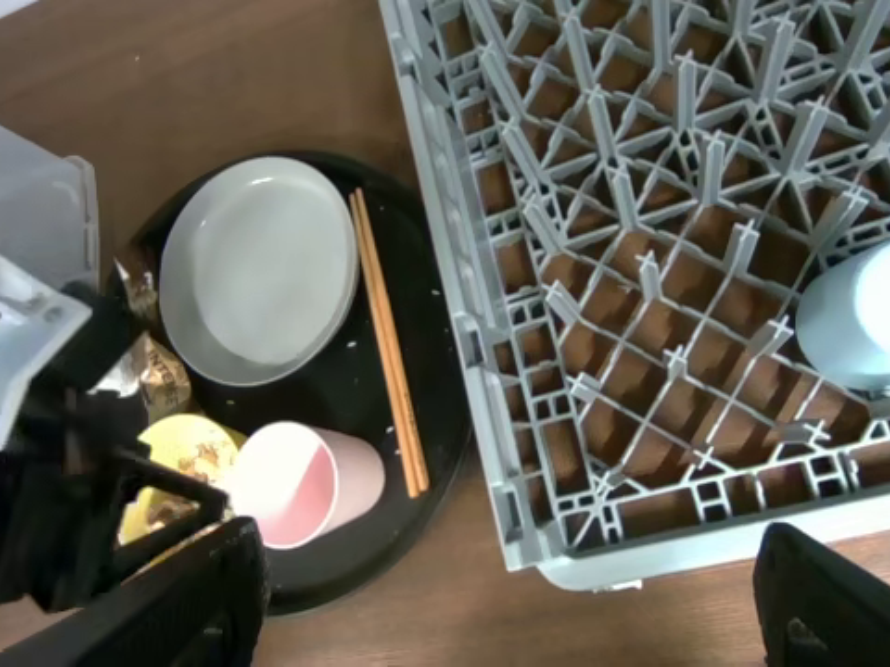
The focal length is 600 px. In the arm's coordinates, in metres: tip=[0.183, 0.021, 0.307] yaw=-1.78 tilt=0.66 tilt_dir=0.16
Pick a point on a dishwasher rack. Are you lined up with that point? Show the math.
Dishwasher rack: pixel (657, 167)
Going straight down, the gripper lands at: (632, 467)
Error right in the image ≈ 0.025 m
Error up in the image ≈ 0.200 m
Image right, in the arm's axes = (cos(yaw), sin(yaw)) = (cos(-1.78), sin(-1.78)) = (-0.208, -0.978)
Image up, in the arm's axes = (-sin(yaw), cos(yaw)) = (0.978, -0.208)
Move = error right × image right + error up × image up = 0.025 × (-0.208, -0.978) + 0.200 × (0.978, -0.208) = (0.190, -0.066) m
New position = tip + move = (0.183, 0.021) + (0.190, -0.066) = (0.373, -0.045) m
Length of the move = √(0.190² + (-0.066)²) = 0.201 m
Lined up (within 0.02 m)? 0.201 ≥ 0.02, so no
